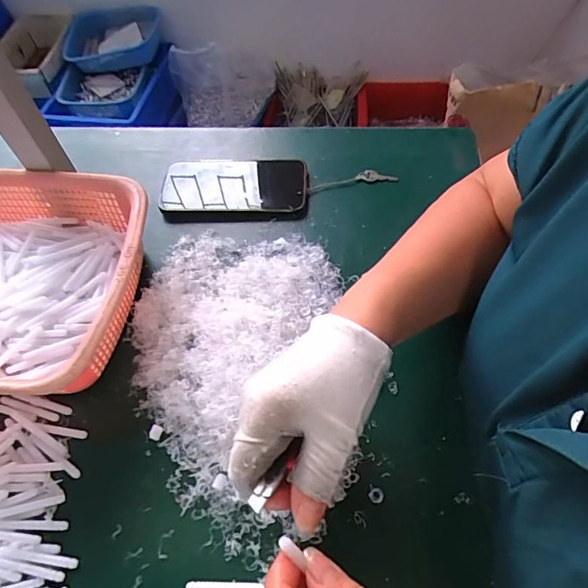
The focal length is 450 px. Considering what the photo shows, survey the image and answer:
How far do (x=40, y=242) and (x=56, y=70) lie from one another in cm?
105.7

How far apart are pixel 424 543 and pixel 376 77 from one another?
1497 mm

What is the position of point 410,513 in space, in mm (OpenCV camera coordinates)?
(86, 163, 330)

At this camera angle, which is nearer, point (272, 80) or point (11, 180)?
point (11, 180)

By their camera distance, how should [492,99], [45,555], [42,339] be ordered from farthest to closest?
[492,99], [42,339], [45,555]

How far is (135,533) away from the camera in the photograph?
33.3 centimetres

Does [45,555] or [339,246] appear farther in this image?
[339,246]

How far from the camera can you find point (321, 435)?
24.3cm

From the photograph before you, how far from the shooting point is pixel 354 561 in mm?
314

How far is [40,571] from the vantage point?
32.0 centimetres

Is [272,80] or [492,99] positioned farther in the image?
[272,80]

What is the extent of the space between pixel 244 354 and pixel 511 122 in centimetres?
75.0

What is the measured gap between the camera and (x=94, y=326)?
0.34m

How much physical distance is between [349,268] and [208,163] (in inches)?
8.07

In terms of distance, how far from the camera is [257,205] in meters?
0.48

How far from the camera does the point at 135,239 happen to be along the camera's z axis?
14.98 inches

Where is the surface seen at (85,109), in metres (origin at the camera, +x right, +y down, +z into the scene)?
(-0.565, -0.499, 1.207)

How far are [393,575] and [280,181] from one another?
1.245ft

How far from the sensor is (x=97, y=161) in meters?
0.54

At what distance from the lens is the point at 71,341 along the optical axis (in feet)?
1.29

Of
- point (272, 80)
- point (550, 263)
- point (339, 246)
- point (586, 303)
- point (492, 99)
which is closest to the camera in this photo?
point (586, 303)

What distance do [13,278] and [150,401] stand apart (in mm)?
183

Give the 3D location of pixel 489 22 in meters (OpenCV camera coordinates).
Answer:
(0.557, -0.772, 1.288)
